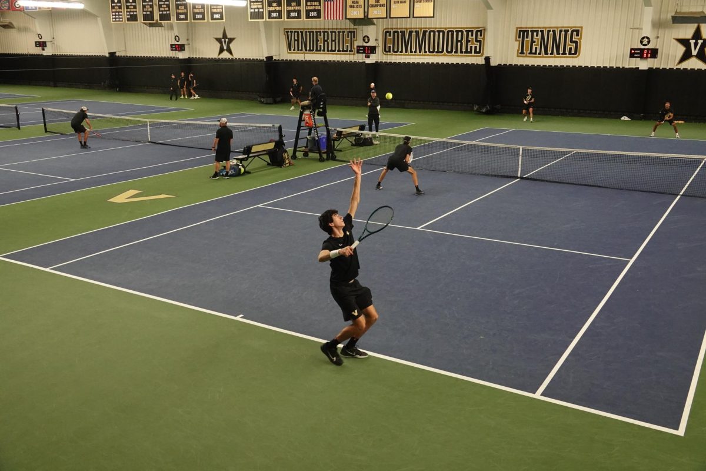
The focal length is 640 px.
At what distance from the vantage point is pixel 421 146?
24.6 metres

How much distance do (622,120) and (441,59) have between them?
34.0ft

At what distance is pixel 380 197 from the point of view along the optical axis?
16656mm

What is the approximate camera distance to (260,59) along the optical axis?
41.7 meters

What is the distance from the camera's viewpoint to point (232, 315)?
9.49 metres

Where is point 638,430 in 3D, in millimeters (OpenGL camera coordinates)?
(2926, -1996, -6535)

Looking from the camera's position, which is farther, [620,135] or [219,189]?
[620,135]

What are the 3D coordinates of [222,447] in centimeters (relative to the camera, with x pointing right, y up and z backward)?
(-129, -210, -631)

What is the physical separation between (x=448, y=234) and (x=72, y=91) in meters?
44.6

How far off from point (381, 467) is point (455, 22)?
1279 inches

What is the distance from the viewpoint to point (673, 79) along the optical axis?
1169 inches

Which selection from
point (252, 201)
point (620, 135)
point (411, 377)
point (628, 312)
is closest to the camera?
point (411, 377)

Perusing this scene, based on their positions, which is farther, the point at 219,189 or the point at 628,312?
the point at 219,189

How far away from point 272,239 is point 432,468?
7889 millimetres

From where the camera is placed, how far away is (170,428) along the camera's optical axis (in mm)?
6645

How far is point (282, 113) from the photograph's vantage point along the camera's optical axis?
35.8 meters

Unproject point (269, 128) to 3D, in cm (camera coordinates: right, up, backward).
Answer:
(-391, 504, -2989)

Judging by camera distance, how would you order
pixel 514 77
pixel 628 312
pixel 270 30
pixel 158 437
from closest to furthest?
pixel 158 437 < pixel 628 312 < pixel 514 77 < pixel 270 30

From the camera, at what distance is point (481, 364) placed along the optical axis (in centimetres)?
798

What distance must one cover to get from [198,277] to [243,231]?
2847 millimetres

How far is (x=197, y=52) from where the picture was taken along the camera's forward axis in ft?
147

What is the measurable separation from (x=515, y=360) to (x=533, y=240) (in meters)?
5.32

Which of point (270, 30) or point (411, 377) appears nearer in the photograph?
point (411, 377)
